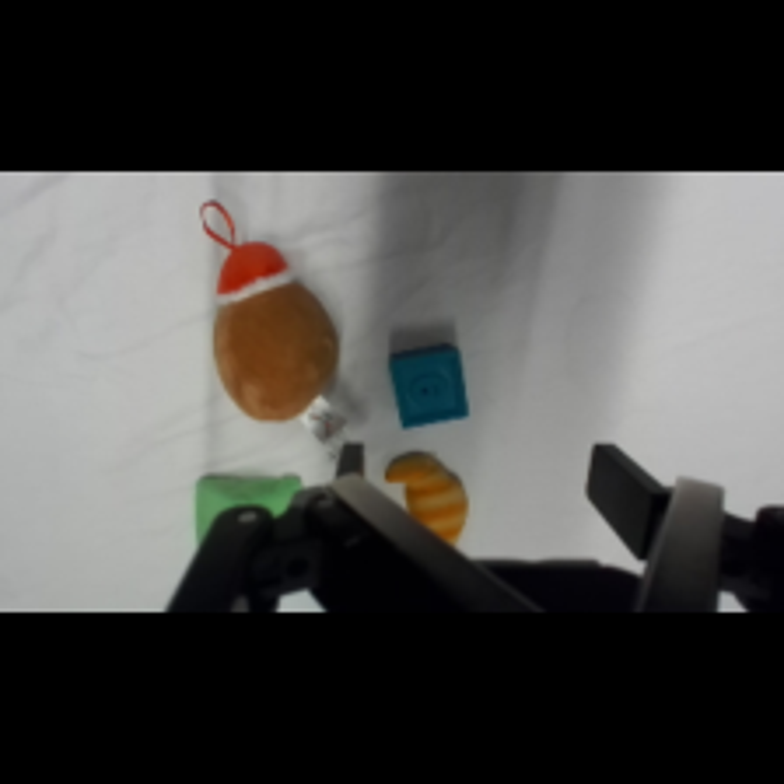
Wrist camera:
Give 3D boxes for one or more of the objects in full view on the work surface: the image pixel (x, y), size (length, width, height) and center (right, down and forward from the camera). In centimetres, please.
- brown plush toy: [274, 341], [16.2, 8.2, 8.4], [-9.0, -6.8, 32.7] cm
- orange striped croissant toy: [435, 495], [8.8, 5.1, 2.4], [3.7, 9.3, 39.4] cm

